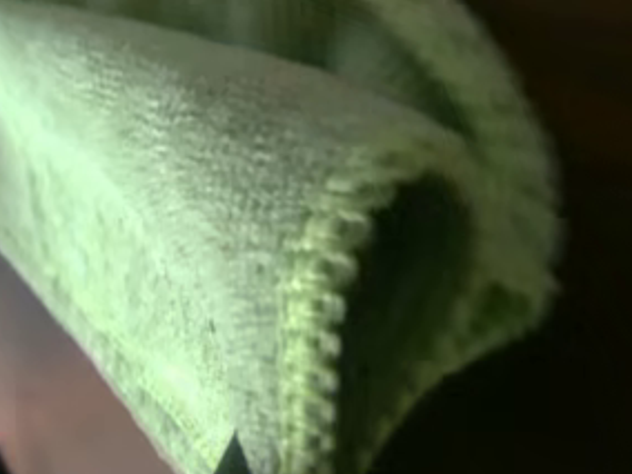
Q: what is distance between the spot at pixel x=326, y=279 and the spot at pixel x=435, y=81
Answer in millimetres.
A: 26
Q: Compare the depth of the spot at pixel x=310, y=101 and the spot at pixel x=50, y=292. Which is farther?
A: spot at pixel x=50, y=292
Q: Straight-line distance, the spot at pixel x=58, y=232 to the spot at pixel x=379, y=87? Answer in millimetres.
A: 139
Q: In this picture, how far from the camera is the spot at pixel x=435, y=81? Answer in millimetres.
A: 80
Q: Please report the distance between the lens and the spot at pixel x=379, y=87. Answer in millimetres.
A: 88
